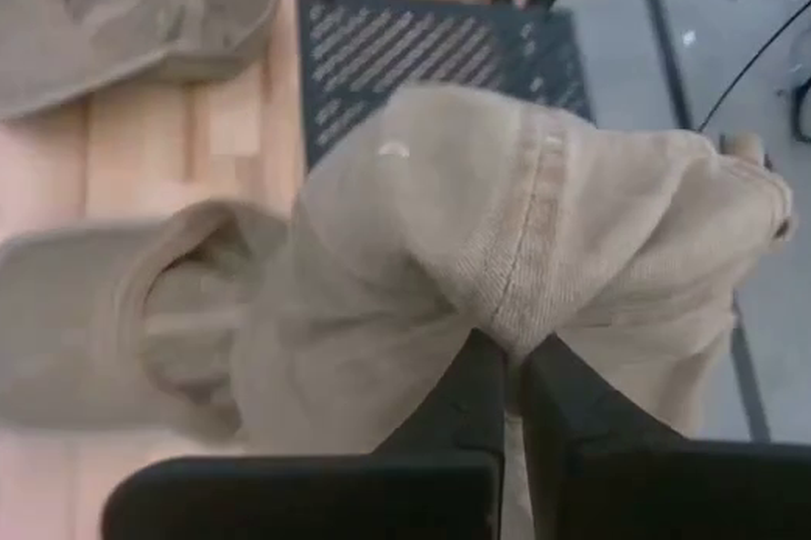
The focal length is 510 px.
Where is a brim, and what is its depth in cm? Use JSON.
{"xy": [42, 389], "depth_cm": 36.2}
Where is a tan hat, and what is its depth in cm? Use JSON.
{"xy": [63, 36], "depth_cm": 42.7}
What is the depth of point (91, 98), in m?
0.426
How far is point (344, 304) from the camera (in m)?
0.120
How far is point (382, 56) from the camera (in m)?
0.355
